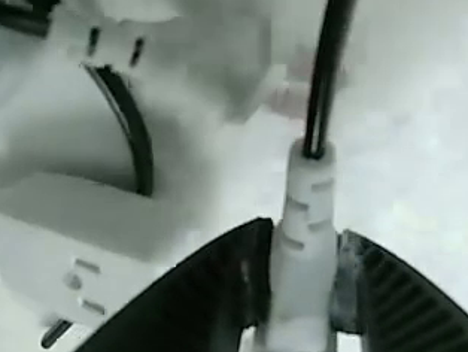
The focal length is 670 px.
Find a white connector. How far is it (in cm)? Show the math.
Position in the image: (294, 346)
Opposite edges: (270, 269), (334, 281)
Span in pixels = √((334 − 270)² + (281 − 269)²) = 65 px
Physical span ≈ 1.1 cm
Depth = focal length × physical span / span in pixels = 670 × 1.1 / 65 = 11.3 cm
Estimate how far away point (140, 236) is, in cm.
14.5
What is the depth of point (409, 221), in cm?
15.6
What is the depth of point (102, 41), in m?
0.121
